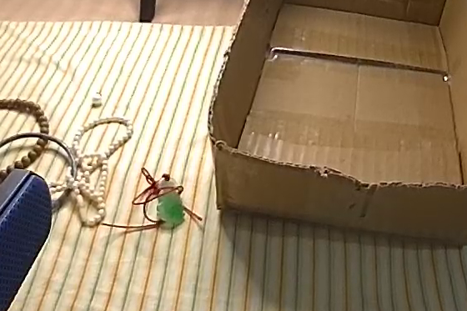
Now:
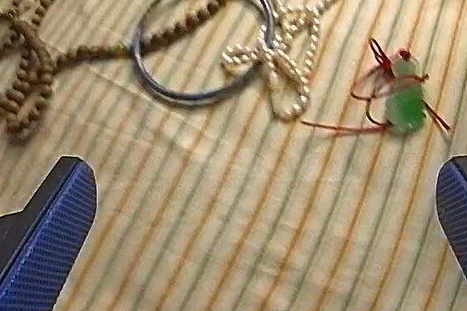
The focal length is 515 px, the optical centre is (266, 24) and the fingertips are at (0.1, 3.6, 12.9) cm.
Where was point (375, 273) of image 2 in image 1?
out of view
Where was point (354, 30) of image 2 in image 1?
[131, 165]
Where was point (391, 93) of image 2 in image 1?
[159, 202]
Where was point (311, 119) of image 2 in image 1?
[108, 222]
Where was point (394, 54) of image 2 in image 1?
[159, 177]
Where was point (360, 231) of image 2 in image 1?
[152, 289]
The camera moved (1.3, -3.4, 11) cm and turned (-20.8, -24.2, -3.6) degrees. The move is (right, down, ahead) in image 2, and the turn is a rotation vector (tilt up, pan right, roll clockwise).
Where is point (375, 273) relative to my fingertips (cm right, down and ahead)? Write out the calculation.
Same point in image 1: out of view, so can't triangulate
Depth ≈ 17.0 cm
Right of the camera ≈ 4.0 cm
Down from the camera ≈ 9.1 cm
From the fingertips = (right, down, depth) − fingertips = (4.0, 9.1, 17.0) − (0.1, 3.6, 12.9) = (3.9, 5.5, 4.1) cm
Between the fingers? no
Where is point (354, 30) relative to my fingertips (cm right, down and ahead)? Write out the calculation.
Same point in image 1: (131, 165)
Lens distortion: too large to triangulate
Depth ≈ 23.5 cm
Right of the camera = (x − centre x) × depth ÷ focal length = (354 − 266) × 23.5 ÷ 515 = 4.0 cm
Down from the camera = (y − centre y) × depth ÷ focal length = (30 − 24) × 23.5 ÷ 515 = 0.3 cm
From the fingertips = (right, down, depth) − fingertips = (4.0, 0.3, 23.5) − (0.1, 3.6, 12.9) = (3.9, -3.3, 10.6) cm
Between the fingers? no
